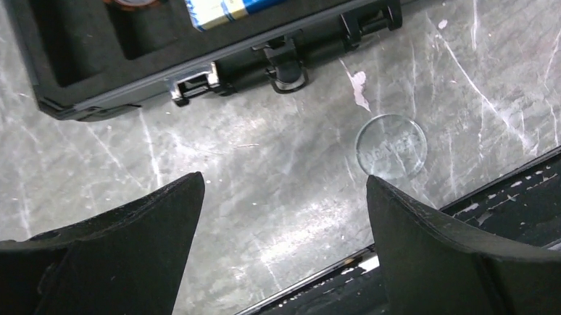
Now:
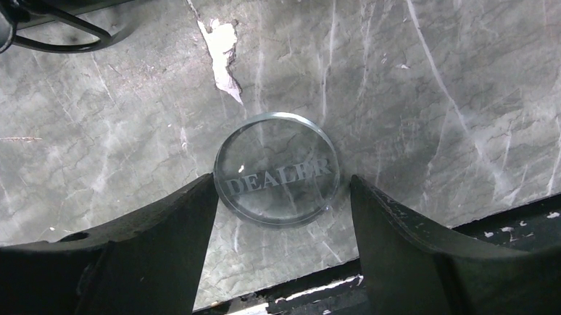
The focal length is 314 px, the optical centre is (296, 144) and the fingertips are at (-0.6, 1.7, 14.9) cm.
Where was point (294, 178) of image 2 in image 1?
[403, 150]
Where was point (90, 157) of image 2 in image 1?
[284, 152]
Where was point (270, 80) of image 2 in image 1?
[384, 97]
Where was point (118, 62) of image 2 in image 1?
[305, 97]
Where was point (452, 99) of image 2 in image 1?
[483, 95]
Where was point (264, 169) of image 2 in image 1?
[385, 146]
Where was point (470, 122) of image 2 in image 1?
[497, 106]
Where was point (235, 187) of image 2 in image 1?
[367, 159]
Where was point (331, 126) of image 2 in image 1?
[419, 118]
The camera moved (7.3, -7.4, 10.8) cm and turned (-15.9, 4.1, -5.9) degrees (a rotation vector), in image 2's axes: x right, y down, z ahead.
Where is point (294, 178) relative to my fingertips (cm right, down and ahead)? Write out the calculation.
In image 1: (403, 150)
Lens distortion: small
Corrected for the turn = (403, 150) rotated by (15.9, -4.1, 5.9) degrees = (384, 72)
Disparity in y = 72 − 178 = -106 px
Pixels from centre = 72 − 144 = -72 px
Depth = (focal length × move down − pixels from centre × move ahead) / disparity = (314 × (-7.4) − (-72) × 10.8) / (-106) = (-2323.6 − (-777.6)) / (-106) = -1546 / (-106) = 14.6 cm
Right of the camera = (x − centre x) × depth / focal length = (294 − 296) × 14.6 / 314 = -0.1 cm
Down from the camera = (y − centre y) × depth / focal length = (178 − 144) × 14.6 / 314 = 1.6 cm
From the fingertips = (right, down, depth) − fingertips = (-0.1, 1.6, 14.6) − (-0.6, 1.7, 14.9) = (0.5, -0.1, -0.3) cm
Between the fingers? yes
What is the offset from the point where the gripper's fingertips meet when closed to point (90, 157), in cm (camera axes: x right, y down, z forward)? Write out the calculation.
In image 1: (284, 152)
Lens distortion: small
Corrected for the turn = (284, 152) rotated by (15.9, -4.1, 5.9) degrees = (264, 61)
Disparity in x = 264 − 90 = 174 px
Pixels from centre = 264 − 296 = -32 px
Depth = (focal length × move right − pixels from centre × move ahead) / disparity = (314 × 7.3 − (-32) × 10.8) / 174 = (2292.2 − (-345.6)) / 174 = 2637.8 / 174 = 15.2 cm
Right of the camera = (x − centre x) × depth / focal length = (90 − 296) × 15.2 / 314 = -10.0 cm
Down from the camera = (y − centre y) × depth / focal length = (157 − 144) × 15.2 / 314 = 0.6 cm
From the fingertips = (right, down, depth) − fingertips = (-10.0, 0.6, 15.2) − (-0.6, 1.7, 14.9) = (-9.4, -1.1, 0.3) cm
Between the fingers? no
